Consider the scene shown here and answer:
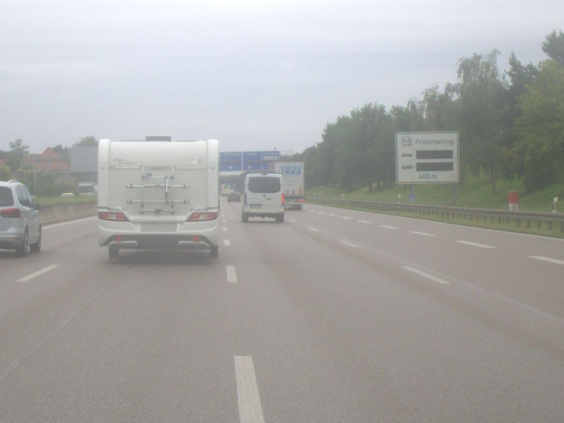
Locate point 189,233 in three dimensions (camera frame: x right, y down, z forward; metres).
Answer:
(-1.80, 0.42, 31.74)

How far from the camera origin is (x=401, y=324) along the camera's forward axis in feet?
61.2

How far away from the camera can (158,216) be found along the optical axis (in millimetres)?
31759

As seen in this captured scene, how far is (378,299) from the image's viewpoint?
22507 mm

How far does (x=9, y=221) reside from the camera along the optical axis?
3422cm

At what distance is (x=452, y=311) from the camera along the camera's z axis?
67.1 ft

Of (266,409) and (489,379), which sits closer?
(266,409)

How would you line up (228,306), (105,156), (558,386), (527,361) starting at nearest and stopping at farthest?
(558,386) → (527,361) → (228,306) → (105,156)

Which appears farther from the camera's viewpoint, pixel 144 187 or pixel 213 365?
pixel 144 187

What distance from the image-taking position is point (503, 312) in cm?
2040

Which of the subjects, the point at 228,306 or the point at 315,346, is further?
the point at 228,306

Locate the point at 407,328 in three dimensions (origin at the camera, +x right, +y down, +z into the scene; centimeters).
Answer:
(138, 127, 1795)

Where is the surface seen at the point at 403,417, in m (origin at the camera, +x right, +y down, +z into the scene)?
(0.81, 1.37, 11.04)

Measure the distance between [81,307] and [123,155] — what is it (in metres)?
11.3

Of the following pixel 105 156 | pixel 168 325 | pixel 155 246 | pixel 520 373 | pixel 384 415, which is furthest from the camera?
pixel 155 246

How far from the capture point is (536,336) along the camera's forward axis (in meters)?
17.0

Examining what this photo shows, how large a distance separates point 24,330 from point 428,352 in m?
4.50

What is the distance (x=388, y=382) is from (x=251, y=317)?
6.25m

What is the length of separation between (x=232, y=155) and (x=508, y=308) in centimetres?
1139

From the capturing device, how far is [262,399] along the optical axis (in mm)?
11792

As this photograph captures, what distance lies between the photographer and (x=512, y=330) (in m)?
18.0

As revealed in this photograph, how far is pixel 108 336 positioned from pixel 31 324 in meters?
1.62

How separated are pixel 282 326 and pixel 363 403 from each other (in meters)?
6.33
